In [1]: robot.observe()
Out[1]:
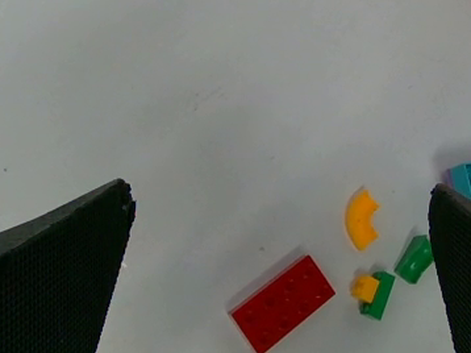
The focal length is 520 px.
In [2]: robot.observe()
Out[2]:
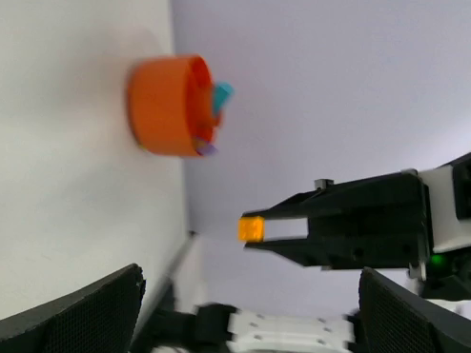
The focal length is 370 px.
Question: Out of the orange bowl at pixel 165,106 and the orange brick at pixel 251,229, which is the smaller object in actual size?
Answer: orange brick

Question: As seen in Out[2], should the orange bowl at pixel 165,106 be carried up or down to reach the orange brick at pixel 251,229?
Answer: down

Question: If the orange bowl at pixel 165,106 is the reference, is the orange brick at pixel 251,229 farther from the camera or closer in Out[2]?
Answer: closer

